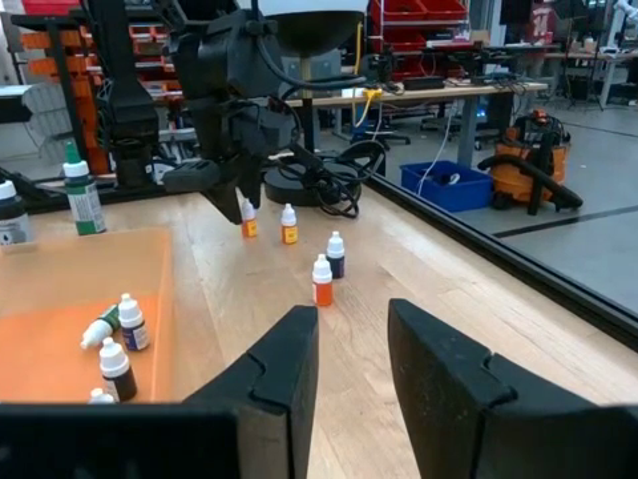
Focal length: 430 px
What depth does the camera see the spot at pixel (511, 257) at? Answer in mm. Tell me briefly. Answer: Measured from the camera, the spot at pixel (511, 257) is 448 millimetres away.
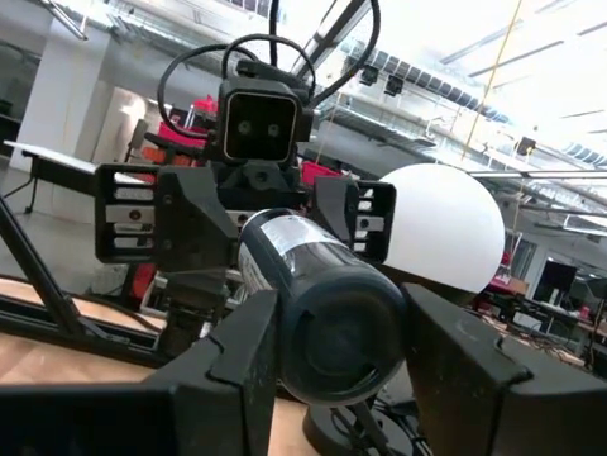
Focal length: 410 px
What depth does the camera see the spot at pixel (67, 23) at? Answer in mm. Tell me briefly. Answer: Measured from the camera, the spot at pixel (67, 23) is 4570 millimetres away.
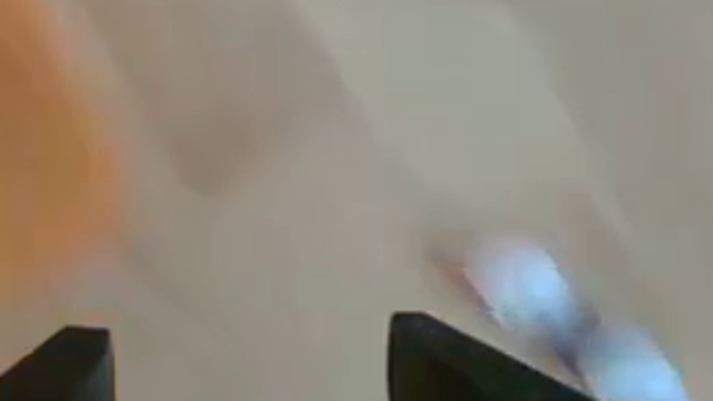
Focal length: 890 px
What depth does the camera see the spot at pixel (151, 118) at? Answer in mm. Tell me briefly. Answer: Measured from the camera, the spot at pixel (151, 118) is 219 millimetres away.
